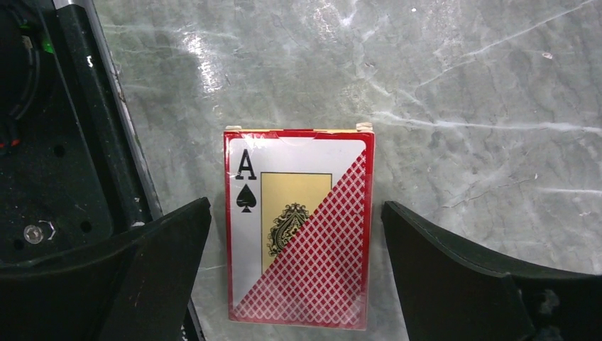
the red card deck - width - 2.5 in
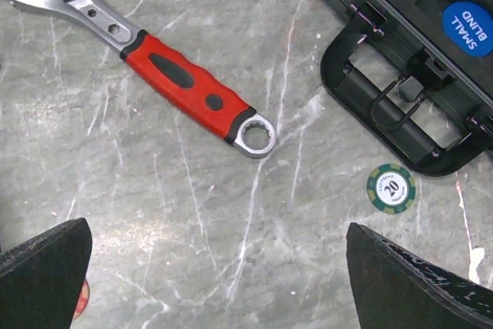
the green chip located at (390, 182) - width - 1.6 in
